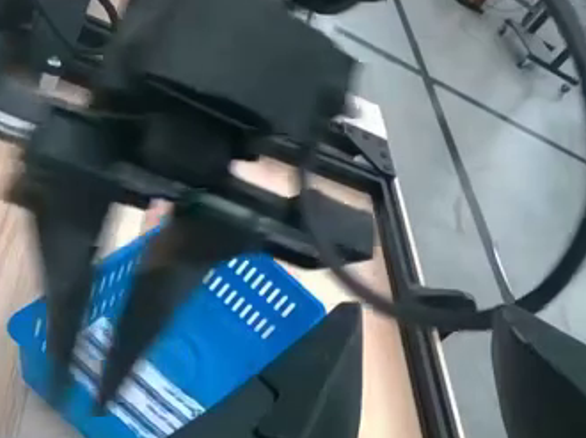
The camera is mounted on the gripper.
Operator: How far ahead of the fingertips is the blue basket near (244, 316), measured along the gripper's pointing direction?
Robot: 10.2 inches
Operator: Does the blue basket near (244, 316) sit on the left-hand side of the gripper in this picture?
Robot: yes
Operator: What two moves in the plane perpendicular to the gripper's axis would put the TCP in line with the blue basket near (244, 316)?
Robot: left 4.0 inches, down 5.7 inches
